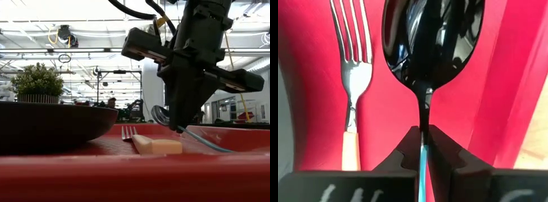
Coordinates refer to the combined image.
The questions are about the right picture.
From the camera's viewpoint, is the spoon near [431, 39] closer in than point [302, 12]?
yep
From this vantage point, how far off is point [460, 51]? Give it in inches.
I'd say 3.2in.
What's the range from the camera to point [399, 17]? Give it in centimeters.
7.6cm.
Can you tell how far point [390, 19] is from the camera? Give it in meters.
The depth is 0.077m.
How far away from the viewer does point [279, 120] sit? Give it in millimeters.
About 143mm from the camera.
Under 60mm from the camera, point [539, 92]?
nope
